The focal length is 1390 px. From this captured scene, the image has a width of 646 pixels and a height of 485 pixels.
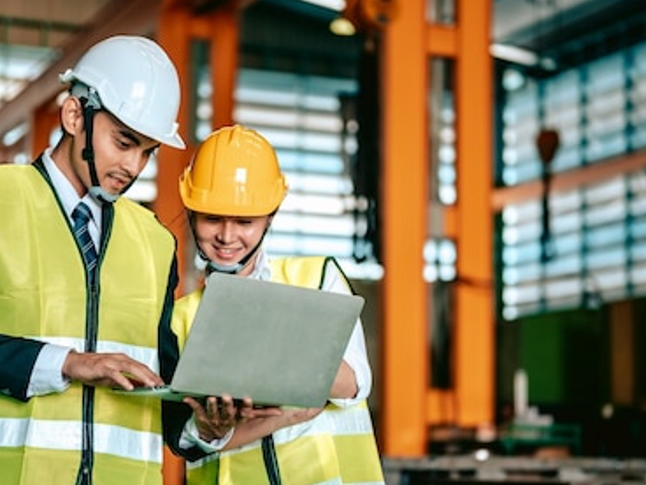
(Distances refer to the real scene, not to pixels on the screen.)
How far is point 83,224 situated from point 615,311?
12.9 metres

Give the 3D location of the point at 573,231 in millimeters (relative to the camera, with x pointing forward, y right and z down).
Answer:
(22050, 3981, -182)

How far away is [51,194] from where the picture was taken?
271 centimetres

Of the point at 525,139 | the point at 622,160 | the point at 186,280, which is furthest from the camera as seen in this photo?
the point at 525,139

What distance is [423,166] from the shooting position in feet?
29.0

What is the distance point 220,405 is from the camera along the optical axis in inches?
107

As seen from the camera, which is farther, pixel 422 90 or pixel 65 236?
pixel 422 90

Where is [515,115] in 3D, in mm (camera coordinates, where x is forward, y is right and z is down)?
(23752, 3285, -2174)

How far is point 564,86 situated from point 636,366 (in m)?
8.88

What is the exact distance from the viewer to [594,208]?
70.8 feet

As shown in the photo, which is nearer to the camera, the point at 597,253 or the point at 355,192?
the point at 355,192

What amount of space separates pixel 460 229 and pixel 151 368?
6.38m

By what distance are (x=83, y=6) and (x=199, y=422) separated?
21119 millimetres

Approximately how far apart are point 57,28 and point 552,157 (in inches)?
463

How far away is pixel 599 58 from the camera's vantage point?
2170 cm

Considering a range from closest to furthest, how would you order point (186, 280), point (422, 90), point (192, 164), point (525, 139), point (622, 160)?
point (192, 164), point (422, 90), point (186, 280), point (622, 160), point (525, 139)

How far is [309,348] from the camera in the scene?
279 cm

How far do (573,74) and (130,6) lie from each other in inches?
430

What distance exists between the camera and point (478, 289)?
29.4ft

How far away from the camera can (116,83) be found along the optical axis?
2768mm

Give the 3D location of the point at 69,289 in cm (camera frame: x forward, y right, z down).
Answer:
(265, -48, 9)

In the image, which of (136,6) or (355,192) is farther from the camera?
(136,6)

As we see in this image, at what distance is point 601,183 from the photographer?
19912 mm
